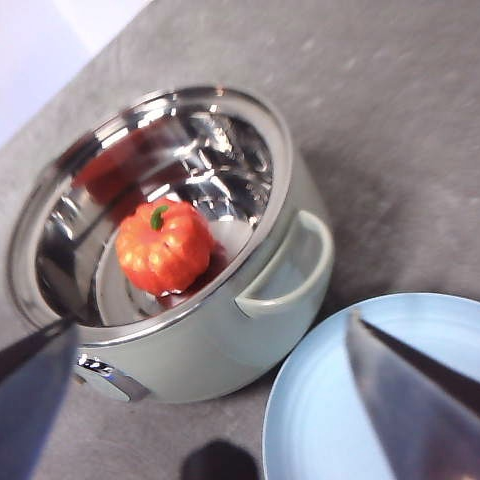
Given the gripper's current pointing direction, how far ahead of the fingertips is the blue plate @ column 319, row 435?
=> 130mm
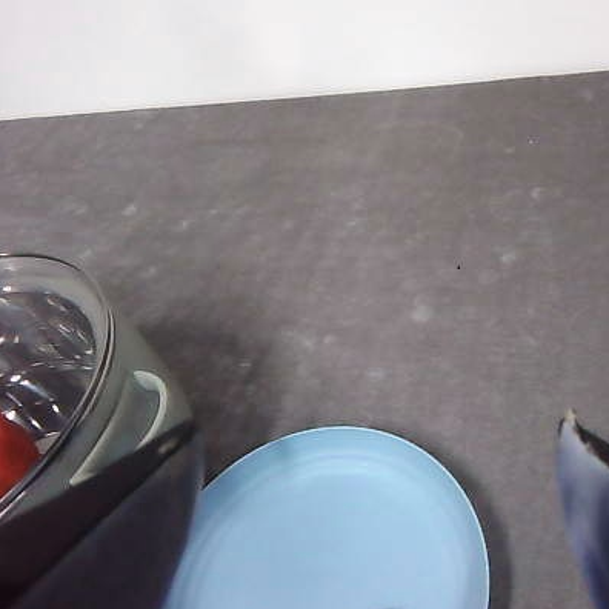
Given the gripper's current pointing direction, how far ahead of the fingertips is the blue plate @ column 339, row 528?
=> 236mm
